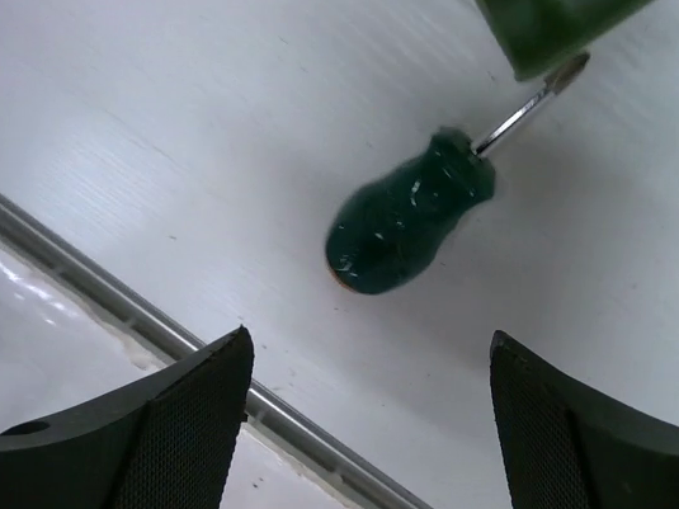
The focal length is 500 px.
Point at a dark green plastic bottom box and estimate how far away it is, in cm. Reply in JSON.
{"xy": [553, 13], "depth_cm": 12.8}
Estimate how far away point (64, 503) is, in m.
0.065
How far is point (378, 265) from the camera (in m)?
0.157
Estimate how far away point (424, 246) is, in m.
0.154
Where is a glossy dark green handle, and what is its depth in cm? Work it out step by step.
Location: (409, 222)
Edge pixels: (336, 276), (478, 156)
Size in the image = √((478 - 336)² + (276 - 156)²) = 186 px
Real size ≈ 5.8 cm
Distance = focal length × real size / size in the image = 500 × 5.8 / 186 = 15.6 cm
